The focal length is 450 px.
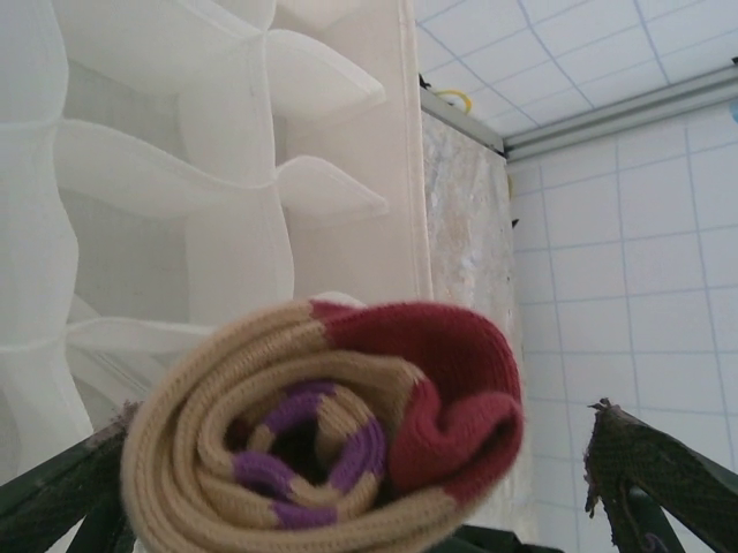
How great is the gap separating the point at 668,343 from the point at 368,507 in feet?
1.945

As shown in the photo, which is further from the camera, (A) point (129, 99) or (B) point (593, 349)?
(B) point (593, 349)

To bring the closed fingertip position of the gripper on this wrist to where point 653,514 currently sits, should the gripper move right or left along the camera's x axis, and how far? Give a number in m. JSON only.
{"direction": "right", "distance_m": 0.050}

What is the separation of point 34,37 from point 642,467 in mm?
177

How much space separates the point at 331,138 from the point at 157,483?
21.9 cm

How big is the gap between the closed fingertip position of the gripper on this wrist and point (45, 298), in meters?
0.094

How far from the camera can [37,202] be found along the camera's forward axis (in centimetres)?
11.9

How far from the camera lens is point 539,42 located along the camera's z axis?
17.03 inches

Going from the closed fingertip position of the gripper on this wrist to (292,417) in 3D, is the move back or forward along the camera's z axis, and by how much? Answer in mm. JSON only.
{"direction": "back", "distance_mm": 17}

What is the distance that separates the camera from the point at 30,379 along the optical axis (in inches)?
4.50

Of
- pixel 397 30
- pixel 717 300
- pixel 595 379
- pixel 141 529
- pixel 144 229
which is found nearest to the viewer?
pixel 141 529

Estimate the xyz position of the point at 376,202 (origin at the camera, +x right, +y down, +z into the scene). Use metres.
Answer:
(0.005, -0.039, 0.232)

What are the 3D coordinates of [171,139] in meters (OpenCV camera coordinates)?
(-0.104, -0.074, 0.238)

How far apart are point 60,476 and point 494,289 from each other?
0.506 meters

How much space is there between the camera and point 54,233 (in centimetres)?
12.2

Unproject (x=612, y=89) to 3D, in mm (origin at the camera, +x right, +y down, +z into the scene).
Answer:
(291, -224, 530)

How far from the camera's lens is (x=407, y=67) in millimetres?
239

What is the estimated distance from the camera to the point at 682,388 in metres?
0.529

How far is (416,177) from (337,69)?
65mm

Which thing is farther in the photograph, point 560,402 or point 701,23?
point 560,402

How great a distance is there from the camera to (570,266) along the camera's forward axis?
2.037 feet

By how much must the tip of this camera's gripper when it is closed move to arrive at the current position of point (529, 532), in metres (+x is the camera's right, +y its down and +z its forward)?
(0.195, 0.276, 0.447)

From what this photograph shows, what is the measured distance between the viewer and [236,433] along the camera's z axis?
0.078 meters

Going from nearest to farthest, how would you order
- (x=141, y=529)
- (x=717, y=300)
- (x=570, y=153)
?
(x=141, y=529) → (x=717, y=300) → (x=570, y=153)

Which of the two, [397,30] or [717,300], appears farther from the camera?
[717,300]

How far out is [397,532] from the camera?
7.0 cm

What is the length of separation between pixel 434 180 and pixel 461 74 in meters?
0.128
